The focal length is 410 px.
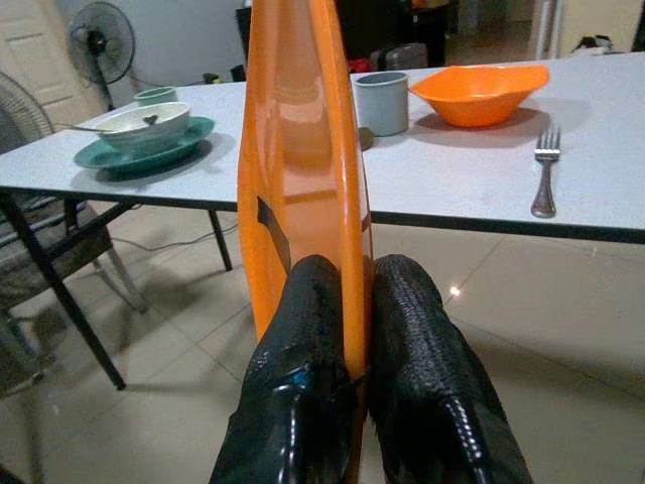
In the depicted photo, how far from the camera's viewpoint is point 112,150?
66.8 centimetres

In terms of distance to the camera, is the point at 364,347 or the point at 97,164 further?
the point at 97,164

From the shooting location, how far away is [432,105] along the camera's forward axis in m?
0.567

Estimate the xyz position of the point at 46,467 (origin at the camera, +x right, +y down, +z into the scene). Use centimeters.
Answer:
(-66.8, 55.2, 100.5)

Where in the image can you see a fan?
(100, 46)

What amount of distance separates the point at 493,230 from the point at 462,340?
33.8cm

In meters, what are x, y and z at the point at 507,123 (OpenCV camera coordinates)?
(0.251, -0.158, 0.552)

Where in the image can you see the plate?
(297, 152)

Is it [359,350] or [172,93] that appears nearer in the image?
[359,350]

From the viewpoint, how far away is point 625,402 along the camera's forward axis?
866 millimetres

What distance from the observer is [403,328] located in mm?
67

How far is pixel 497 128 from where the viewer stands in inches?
21.21

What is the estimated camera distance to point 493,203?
0.388 metres

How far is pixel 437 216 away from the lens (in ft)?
1.289

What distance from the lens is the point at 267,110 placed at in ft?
0.544

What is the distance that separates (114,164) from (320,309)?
2.097 feet

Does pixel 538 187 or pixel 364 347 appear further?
pixel 538 187

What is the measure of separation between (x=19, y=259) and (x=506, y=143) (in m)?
1.196

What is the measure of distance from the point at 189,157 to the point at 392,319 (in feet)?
2.092
